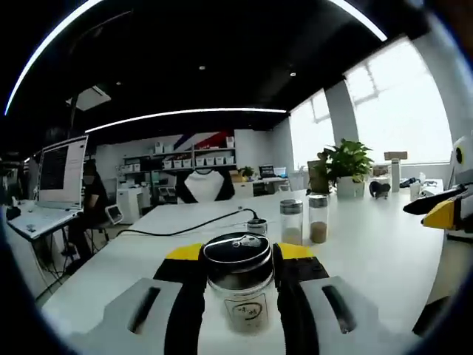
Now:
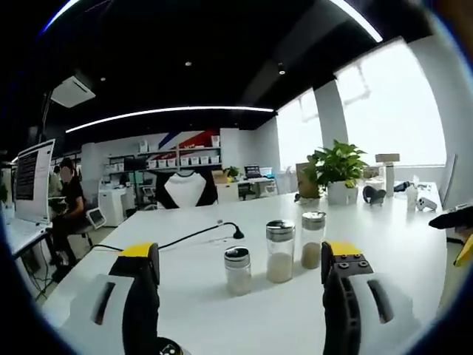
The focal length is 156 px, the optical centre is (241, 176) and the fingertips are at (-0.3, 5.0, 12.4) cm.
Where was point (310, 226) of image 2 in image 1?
[316, 204]
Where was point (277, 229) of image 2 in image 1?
[288, 204]
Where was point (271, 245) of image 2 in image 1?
[284, 220]
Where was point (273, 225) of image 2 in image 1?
[285, 202]
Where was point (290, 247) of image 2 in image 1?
[299, 221]
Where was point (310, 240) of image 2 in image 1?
[316, 219]
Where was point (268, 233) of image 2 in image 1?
[281, 208]
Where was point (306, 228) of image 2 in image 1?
[312, 207]
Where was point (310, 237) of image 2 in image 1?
[317, 214]
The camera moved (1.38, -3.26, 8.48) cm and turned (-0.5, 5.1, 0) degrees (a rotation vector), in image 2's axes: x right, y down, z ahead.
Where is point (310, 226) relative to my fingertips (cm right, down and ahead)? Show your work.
Match in image 1: (316, 204)
Lens distortion: too large to triangulate
Depth ~ 27.5 cm
Right of the camera ~ 13.8 cm
Down from the camera ~ 10.0 cm
Offset = (right, down, depth) - fingertips = (13.8, 10.0, 27.5) - (-0.3, 5.0, 12.4) = (14.1, 5.0, 15.1) cm
Between the fingers? no
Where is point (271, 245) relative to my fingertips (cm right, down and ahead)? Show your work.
Match in image 1: (284, 220)
Lens distortion: too large to triangulate
Depth ~ 25.3 cm
Right of the camera ~ 5.4 cm
Down from the camera ~ 12.4 cm
Offset = (right, down, depth) - fingertips = (5.4, 12.4, 25.3) - (-0.3, 5.0, 12.4) = (5.7, 7.4, 12.9) cm
Between the fingers? no
